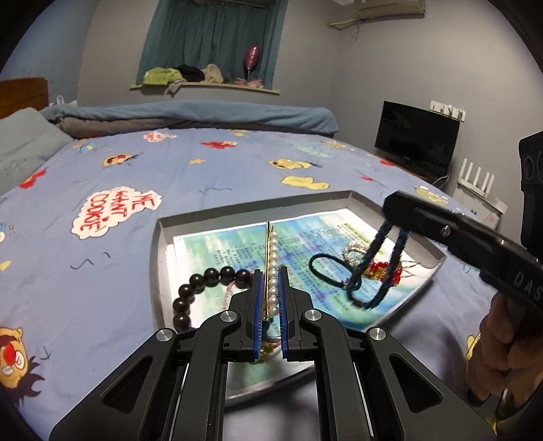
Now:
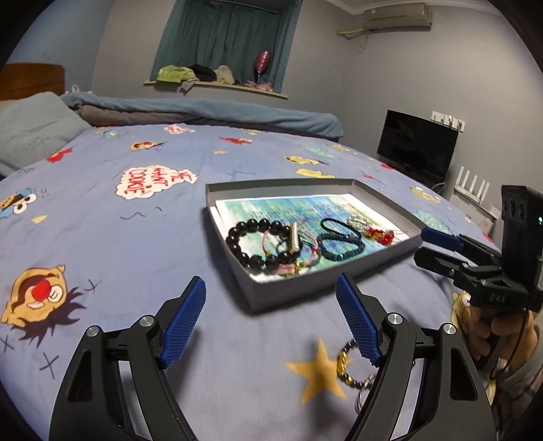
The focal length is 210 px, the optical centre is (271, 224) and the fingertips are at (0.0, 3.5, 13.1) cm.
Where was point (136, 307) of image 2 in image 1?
[82, 388]
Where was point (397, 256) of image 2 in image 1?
[407, 304]
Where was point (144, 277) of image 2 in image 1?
[88, 352]
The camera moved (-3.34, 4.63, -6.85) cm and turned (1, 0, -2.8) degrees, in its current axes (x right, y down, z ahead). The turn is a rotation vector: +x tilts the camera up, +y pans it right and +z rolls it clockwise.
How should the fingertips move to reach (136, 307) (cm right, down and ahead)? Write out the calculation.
Match in image 1: (82, 388)
Lens distortion: too large to triangulate
Estimated depth ≈ 12.8 cm
Right of the camera ≈ -10.5 cm
Down from the camera ≈ 6.5 cm
From the fingertips = (right, down, depth) − fingertips = (-10.5, 6.5, 12.8) − (0.0, 3.5, 13.1) = (-10.5, 3.0, -0.3) cm
Is that point where the fingertips would close? no
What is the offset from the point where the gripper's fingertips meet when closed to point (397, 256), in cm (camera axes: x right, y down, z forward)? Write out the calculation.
Match in image 1: (407, 304)
Lens distortion: too large to triangulate
Estimated depth ≈ 23.0 cm
Right of the camera ≈ 16.0 cm
Down from the camera ≈ 4.1 cm
From the fingertips = (right, down, depth) − fingertips = (16.0, 4.1, 23.0) − (0.0, 3.5, 13.1) = (16.0, 0.6, 9.9) cm
Is that point where the fingertips would close? no
